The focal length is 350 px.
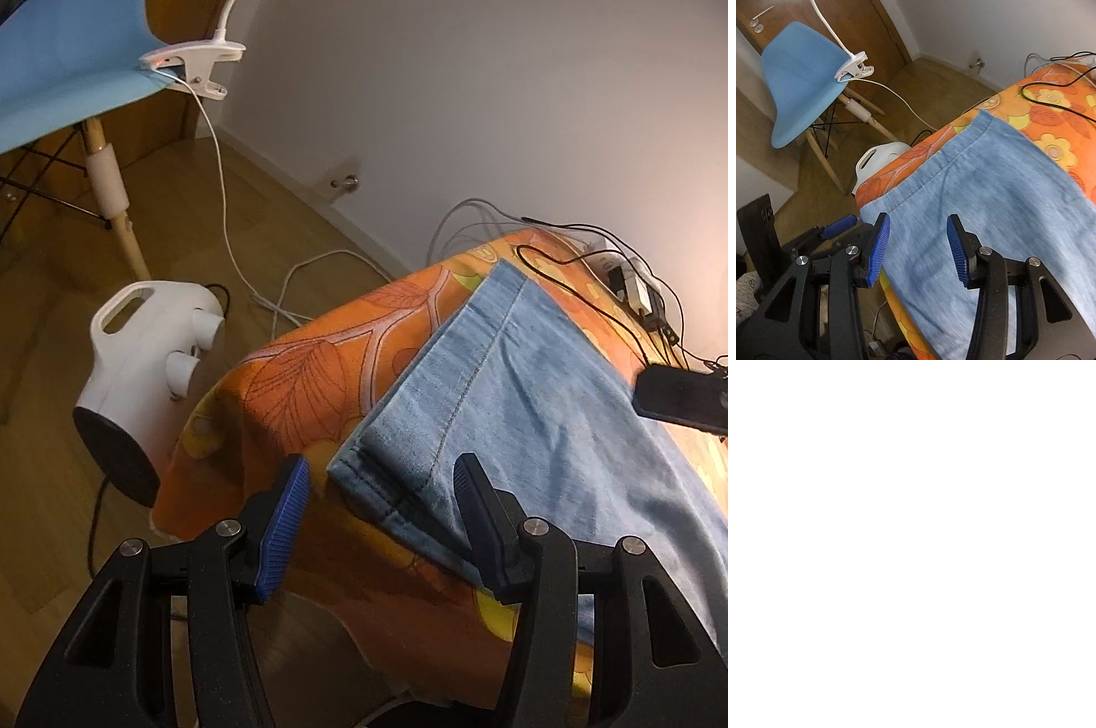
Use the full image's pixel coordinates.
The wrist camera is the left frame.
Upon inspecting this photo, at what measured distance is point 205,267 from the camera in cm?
66.2

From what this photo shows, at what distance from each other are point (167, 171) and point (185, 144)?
9.61 inches

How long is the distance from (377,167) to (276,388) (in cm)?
75.2

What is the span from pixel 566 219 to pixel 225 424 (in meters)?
0.648

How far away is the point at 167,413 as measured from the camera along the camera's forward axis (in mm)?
253

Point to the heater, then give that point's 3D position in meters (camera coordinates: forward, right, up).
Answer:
(147, 358), at (0.241, -0.179, 0.005)

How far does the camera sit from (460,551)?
111 millimetres

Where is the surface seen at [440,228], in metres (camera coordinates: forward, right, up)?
(0.704, 0.168, 0.301)

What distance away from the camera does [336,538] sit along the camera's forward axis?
0.127m

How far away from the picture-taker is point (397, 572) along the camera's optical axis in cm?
11.6

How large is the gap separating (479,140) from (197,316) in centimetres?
60.8

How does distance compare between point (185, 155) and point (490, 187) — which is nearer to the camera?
point (490, 187)

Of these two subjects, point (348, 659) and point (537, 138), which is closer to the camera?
point (348, 659)

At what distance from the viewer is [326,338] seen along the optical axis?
172 millimetres

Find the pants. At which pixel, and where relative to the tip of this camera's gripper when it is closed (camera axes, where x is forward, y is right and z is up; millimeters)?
[533,404], offset (38, 87, 15)

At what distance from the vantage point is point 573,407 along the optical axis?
0.584ft

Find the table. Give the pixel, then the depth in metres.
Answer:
(299, 386), 0.151 metres

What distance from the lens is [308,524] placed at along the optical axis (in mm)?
135

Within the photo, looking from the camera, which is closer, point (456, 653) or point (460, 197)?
point (456, 653)

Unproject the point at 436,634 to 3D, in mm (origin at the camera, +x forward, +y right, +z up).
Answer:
(112, 30, -119)
